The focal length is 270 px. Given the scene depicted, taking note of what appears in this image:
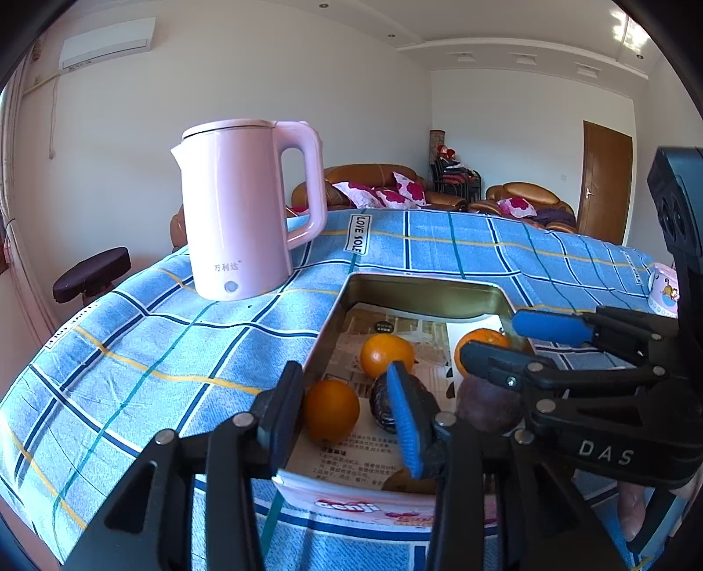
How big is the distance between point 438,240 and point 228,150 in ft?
1.079

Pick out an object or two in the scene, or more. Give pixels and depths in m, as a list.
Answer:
- small orange (331, 411): 0.138 m

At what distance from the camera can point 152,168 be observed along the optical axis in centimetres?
144.2

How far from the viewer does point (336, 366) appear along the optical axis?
20.8cm

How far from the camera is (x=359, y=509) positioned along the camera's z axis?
90 millimetres

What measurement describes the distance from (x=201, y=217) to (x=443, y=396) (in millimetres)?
305

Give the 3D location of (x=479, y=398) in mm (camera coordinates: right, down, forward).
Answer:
(75, 55, 129)

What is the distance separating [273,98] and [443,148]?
274.5 cm

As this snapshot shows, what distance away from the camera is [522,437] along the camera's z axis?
6.3 cm

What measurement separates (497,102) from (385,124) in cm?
198.5

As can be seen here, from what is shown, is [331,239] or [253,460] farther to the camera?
[331,239]

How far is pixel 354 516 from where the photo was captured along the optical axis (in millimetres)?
98

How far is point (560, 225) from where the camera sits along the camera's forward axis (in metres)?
2.377

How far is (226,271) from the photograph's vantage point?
294 millimetres

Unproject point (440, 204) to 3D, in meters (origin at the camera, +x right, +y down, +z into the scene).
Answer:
(1.185, -1.172, 2.999)

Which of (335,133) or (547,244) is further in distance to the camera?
(335,133)

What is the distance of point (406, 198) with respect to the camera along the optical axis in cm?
264.4
